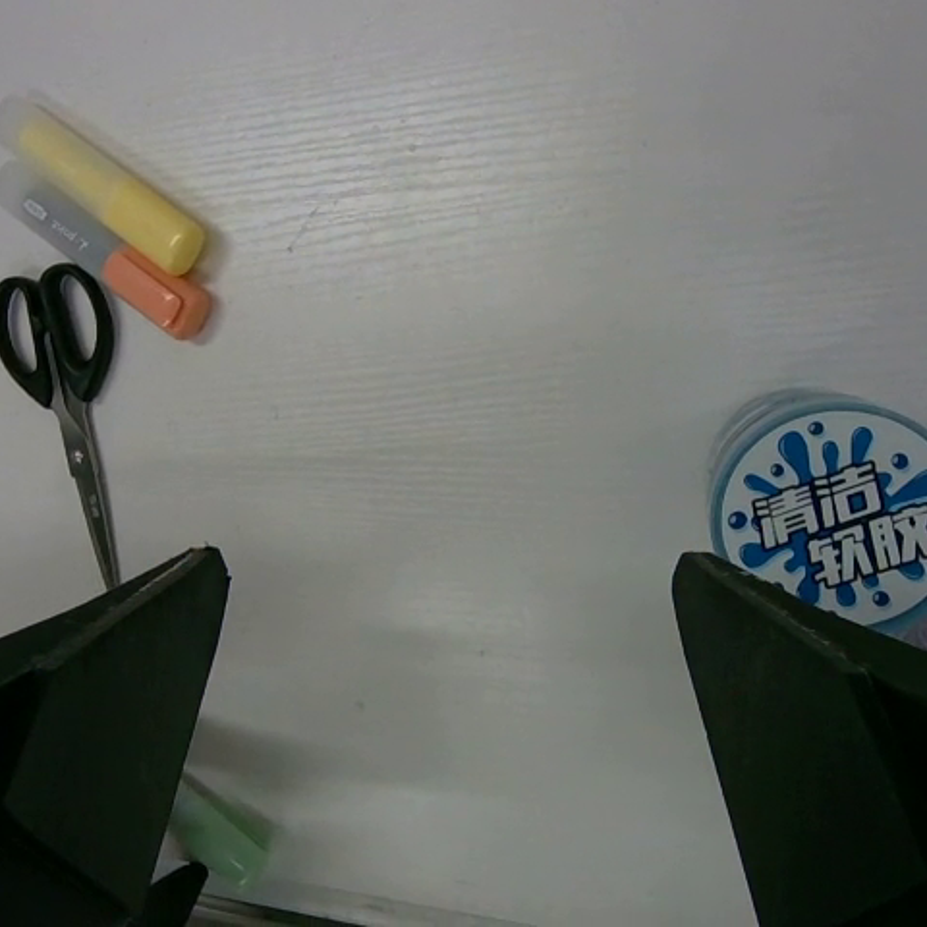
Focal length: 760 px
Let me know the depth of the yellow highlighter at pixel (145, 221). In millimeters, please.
The yellow highlighter at pixel (145, 221) has a depth from the camera of 310 millimeters.
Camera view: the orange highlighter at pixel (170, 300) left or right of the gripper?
To grasp the orange highlighter at pixel (170, 300), the jaws have to slide left.
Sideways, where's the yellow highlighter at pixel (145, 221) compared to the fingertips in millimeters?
To line the gripper up with the yellow highlighter at pixel (145, 221), it needs to move 124 millimeters to the left.
